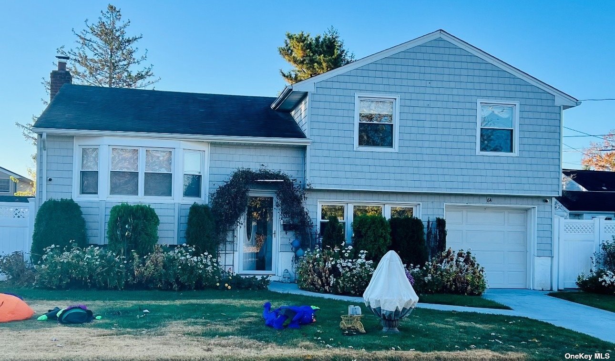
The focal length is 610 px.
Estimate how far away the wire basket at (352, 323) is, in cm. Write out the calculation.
Edge pixels: (339, 326), (363, 326)
Actual size ≈ 33.7 cm
Size in the image = 363 - 339 = 24 px
Depth = focal length * actual size / size in the image = 610 * 33.7 / 24 = 856.5 cm
